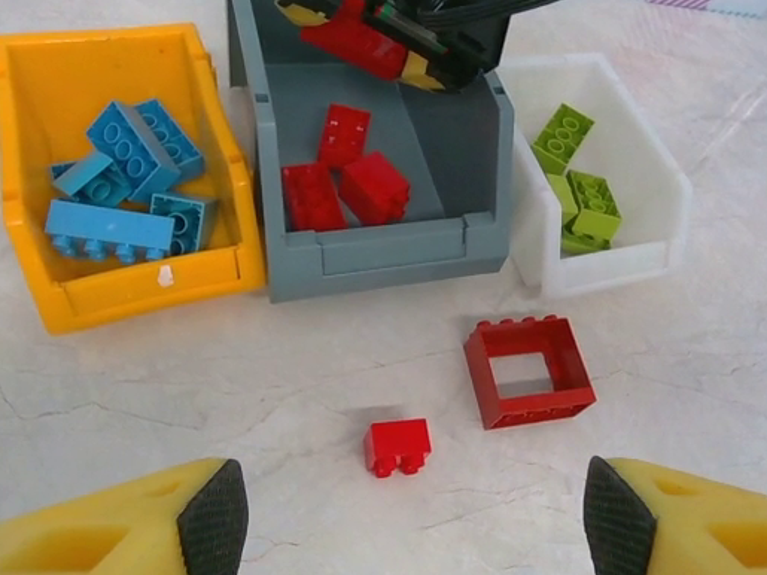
**Question:** Within the frame, could more equal-width items be lined up side by side to the left of the orange-yellow bin located at 54,78 than to its right?
[A] no
[B] yes
**Answer:** [A]

**Question:** For someone facing the lens head-on, which arm, left or right, would have to reach across their body to touch the orange-yellow bin located at 54,78?
[A] right
[B] left
**Answer:** [B]

**Question:** If the white bin located at 623,149 were pushed directly away from the centre of the photo, which way would it move in the image, right or left?
[A] right
[B] left
**Answer:** [A]

